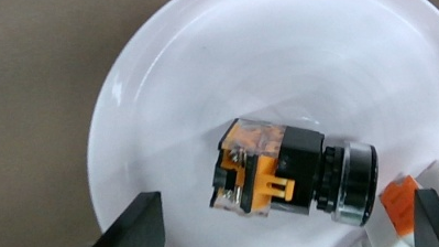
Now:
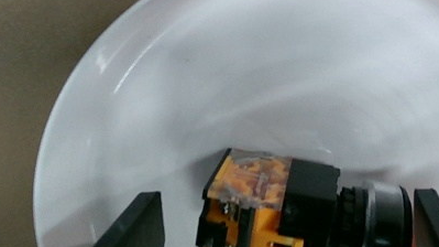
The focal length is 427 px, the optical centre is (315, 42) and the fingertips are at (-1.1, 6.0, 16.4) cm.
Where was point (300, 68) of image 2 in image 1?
[293, 55]
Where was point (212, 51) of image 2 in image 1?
[224, 41]
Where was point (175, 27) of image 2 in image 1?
[194, 22]
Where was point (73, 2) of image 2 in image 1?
[115, 3]
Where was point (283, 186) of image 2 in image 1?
[279, 142]
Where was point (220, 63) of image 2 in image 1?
[230, 50]
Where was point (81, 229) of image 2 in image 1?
[124, 183]
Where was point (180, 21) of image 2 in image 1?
[199, 17]
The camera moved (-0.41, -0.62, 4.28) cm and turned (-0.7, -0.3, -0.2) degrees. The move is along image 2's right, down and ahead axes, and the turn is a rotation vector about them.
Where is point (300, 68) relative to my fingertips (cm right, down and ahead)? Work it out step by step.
Match in image 1: (293, 55)
Lens distortion: small
With the camera's turn undone = (293, 55) rotated by (0.7, 0.3, 0.2) degrees = (295, 50)
Parallax in y = 50 - 68 = -18 px
Pixels from centre = 50 - 42 = 8 px
Depth = (focal length * move down - pixels from centre * move ahead) / parallax = (427 * (-0.62) - 8 * 4.28) / (-18) = (-264.74 - 34.24) / (-18) = -298.98 / (-18) = 16.6 cm
Right of the camera = (x - centre x) * depth / focal length = (300 - 315) * 16.6 / 427 = -0.6 cm
Down from the camera = (y - centre y) * depth / focal length = (68 - 42) * 16.6 / 427 = 1.0 cm
Offset = (right, down, depth) - fingertips = (-0.6, 1.0, 16.6) - (-1.1, 6.0, 16.4) = (0.5, -5.0, 0.2) cm
Between the fingers? no
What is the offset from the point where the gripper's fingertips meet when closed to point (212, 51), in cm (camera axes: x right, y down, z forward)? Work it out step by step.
Match in image 1: (224, 41)
Lens distortion: small
With the camera's turn undone = (224, 41) rotated by (0.7, 0.3, 0.2) degrees = (226, 35)
Parallax in y = 35 - 51 = -16 px
Pixels from centre = 35 - 42 = -7 px
Depth = (focal length * move down - pixels from centre * move ahead) / parallax = (427 * (-0.62) - (-7) * 4.28) / (-16) = (-264.74 - (-29.96)) / (-16) = -234.78 / (-16) = 14.7 cm
Right of the camera = (x - centre x) * depth / focal length = (212 - 315) * 14.7 / 427 = -3.5 cm
Down from the camera = (y - centre y) * depth / focal length = (51 - 42) * 14.7 / 427 = 0.3 cm
Offset = (right, down, depth) - fingertips = (-3.5, 0.3, 14.7) - (-1.1, 6.0, 16.4) = (-2.4, -5.7, -1.7) cm
Between the fingers? no
